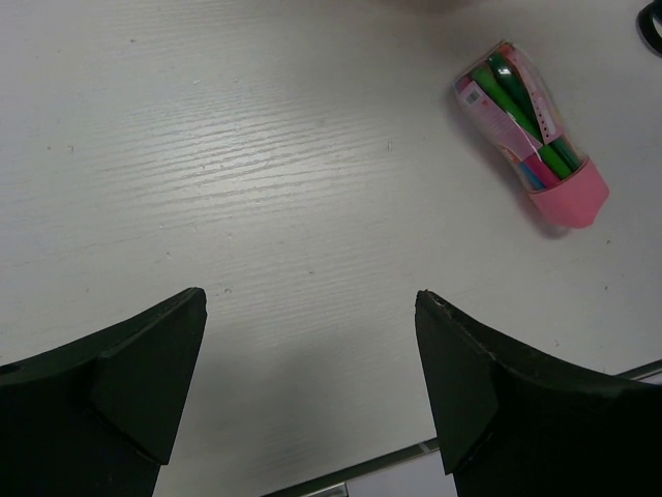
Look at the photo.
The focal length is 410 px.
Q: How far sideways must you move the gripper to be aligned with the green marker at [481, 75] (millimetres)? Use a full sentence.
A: With respect to the gripper tips, the lateral displacement of the green marker at [481, 75] is 100 millimetres right.
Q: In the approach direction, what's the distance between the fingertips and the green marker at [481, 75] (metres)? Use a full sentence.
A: In the gripper's forward direction, the gap from the tips to the green marker at [481, 75] measures 0.158 metres.
